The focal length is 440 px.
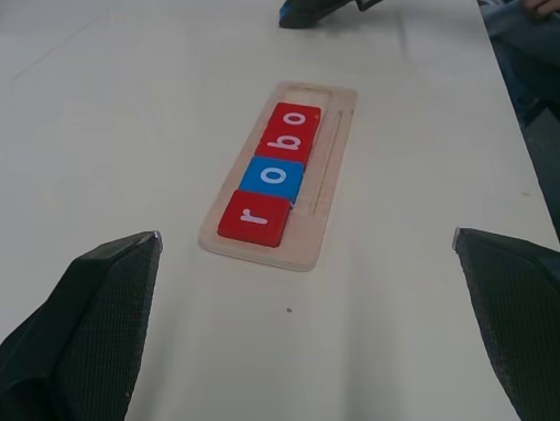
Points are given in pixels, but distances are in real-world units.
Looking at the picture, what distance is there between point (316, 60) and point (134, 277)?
32.9cm

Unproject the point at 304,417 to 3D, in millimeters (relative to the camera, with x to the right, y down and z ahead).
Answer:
(9, 80, 169)

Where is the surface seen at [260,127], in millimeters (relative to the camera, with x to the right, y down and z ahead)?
(-14, -58, 304)

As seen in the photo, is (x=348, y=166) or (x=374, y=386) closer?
(x=374, y=386)

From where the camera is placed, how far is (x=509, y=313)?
8.2 centimetres

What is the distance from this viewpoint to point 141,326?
90mm

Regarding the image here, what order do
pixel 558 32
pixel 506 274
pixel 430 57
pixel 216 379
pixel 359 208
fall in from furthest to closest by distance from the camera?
pixel 558 32
pixel 430 57
pixel 359 208
pixel 216 379
pixel 506 274

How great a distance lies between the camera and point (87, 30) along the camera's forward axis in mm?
416

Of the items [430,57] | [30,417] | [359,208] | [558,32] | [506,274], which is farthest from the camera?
[558,32]

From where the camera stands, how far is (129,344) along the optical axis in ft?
0.270

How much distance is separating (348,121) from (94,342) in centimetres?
26.9

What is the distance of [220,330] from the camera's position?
19.4cm

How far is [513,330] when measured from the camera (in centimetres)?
8.1

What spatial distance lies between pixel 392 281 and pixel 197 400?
0.345 feet

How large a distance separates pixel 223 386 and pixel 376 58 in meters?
0.309

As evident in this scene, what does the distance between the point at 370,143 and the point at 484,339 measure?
21.2 centimetres

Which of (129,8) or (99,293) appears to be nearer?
(99,293)

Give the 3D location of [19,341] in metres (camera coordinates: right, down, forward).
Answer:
(-0.038, 0.019, 0.062)

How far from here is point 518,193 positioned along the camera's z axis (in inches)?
10.53

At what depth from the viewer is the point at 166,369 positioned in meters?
0.179

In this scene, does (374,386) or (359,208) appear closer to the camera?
(374,386)

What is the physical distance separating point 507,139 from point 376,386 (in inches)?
8.46

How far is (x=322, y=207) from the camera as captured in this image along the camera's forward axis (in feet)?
0.811
